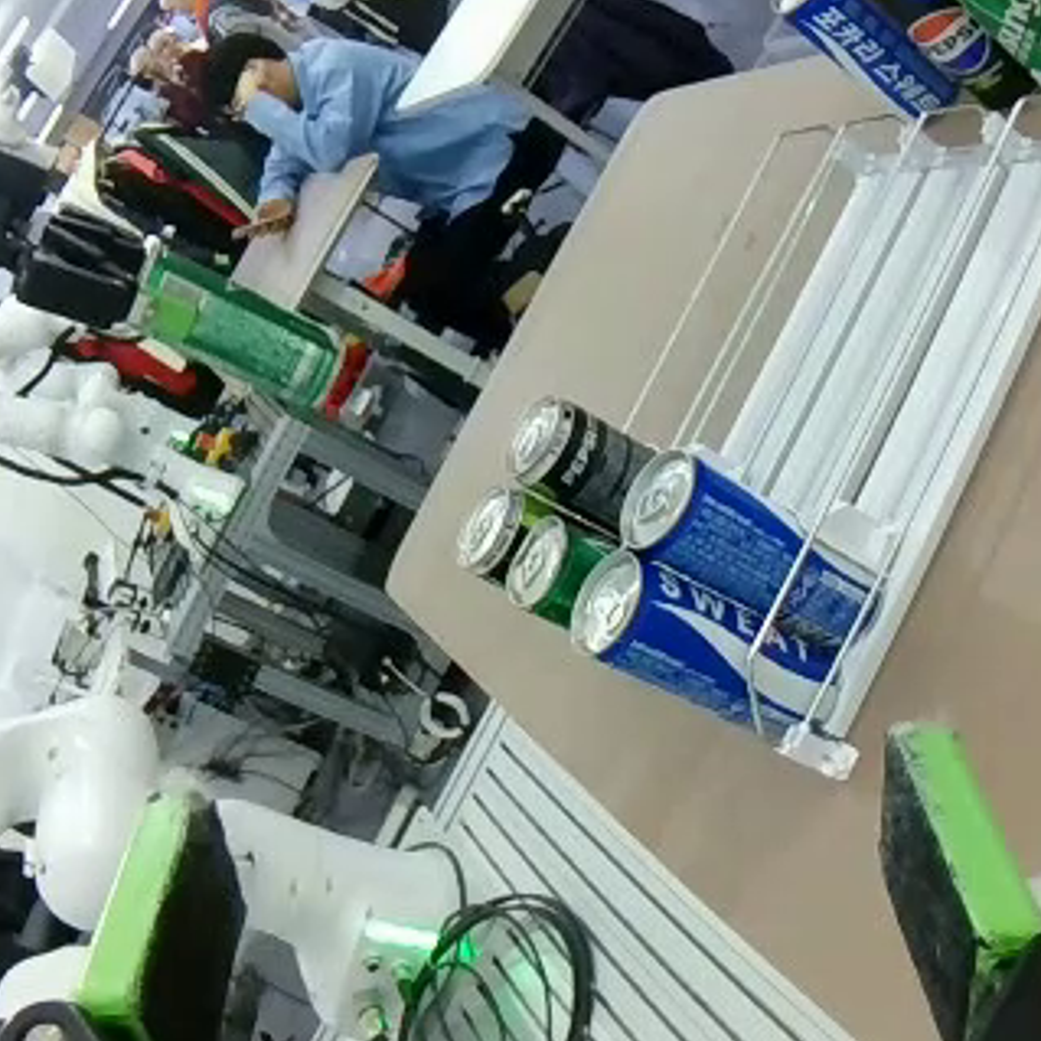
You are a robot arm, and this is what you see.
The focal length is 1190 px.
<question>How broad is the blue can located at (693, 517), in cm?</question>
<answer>Something like 4.6 cm.</answer>
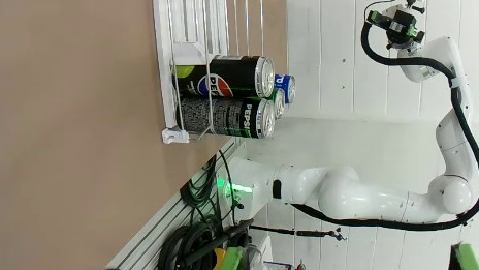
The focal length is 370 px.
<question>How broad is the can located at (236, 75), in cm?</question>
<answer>Something like 5.4 cm.</answer>
